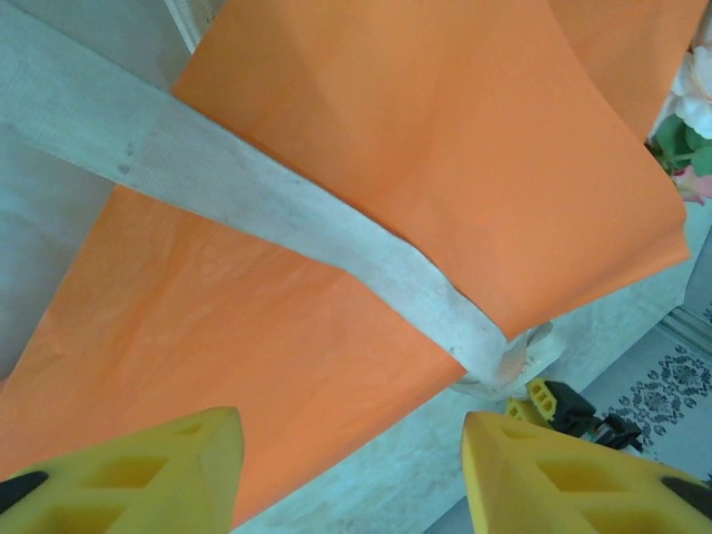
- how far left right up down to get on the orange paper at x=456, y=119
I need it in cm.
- 3.6 centimeters right and 5.2 centimeters up to line up with the orange paper at x=456, y=119.
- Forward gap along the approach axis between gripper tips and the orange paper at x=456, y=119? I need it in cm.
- Estimated 9.1 centimeters.
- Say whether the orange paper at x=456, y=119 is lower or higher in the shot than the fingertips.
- In the shot, the orange paper at x=456, y=119 appears higher than the fingertips.
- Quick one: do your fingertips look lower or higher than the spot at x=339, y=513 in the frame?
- The fingertips are higher in the frame.
